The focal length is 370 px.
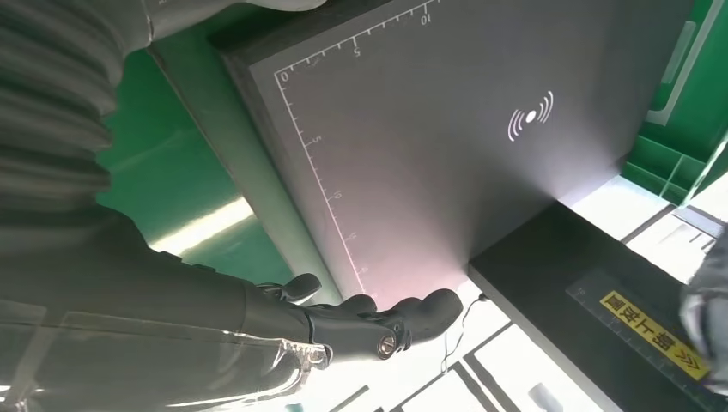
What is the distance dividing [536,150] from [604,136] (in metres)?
0.135

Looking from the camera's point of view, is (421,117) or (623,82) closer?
(421,117)

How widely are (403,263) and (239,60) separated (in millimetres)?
247

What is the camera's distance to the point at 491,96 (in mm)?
300

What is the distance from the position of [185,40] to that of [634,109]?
19.59 inches

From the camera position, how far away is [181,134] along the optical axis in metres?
0.237

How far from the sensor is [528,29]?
0.915 feet

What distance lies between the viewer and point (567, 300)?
386mm

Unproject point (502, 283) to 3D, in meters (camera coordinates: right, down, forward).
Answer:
(0.158, 0.082, 0.417)

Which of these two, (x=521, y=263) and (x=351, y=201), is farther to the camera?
(x=521, y=263)

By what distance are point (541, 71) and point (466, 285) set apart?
27.5cm

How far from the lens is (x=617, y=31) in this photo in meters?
0.340

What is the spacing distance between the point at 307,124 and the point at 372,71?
2.04 inches

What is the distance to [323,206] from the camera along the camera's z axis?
27.4cm

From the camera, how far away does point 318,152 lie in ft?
0.801

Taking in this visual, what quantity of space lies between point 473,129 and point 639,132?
0.338 meters

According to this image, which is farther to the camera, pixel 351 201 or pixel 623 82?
pixel 623 82

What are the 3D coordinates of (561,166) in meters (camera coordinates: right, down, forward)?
(0.233, -0.052, 0.431)

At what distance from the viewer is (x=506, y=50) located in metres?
0.279

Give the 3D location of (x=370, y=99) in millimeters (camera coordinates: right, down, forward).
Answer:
(5, -73, 240)

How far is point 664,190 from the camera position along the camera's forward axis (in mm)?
504
